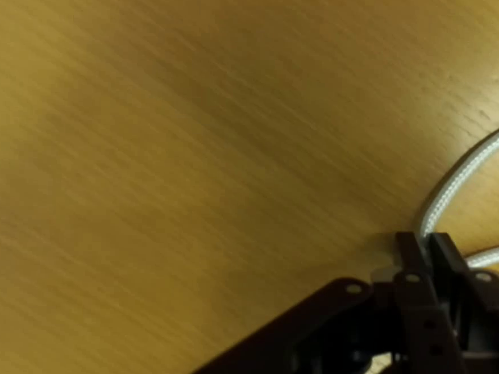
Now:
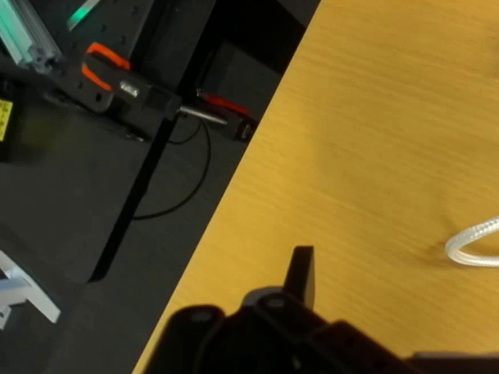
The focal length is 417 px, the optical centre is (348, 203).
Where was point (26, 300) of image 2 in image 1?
out of view
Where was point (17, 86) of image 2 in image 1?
out of view
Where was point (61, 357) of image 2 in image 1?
out of view
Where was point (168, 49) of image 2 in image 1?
out of view
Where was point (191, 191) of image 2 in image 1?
out of view
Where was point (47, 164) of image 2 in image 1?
out of view
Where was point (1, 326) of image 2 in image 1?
out of view
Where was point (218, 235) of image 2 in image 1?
out of view
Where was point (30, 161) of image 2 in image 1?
out of view
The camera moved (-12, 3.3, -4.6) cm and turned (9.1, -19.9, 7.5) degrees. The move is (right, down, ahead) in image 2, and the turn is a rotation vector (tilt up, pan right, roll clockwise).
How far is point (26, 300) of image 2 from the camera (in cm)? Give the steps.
Same point in image 1: out of view, so can't triangulate
Estimated depth ~ 187.2 cm
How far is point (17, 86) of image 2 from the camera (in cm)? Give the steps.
Same point in image 1: out of view, so can't triangulate
Estimated depth ~ 39.8 cm
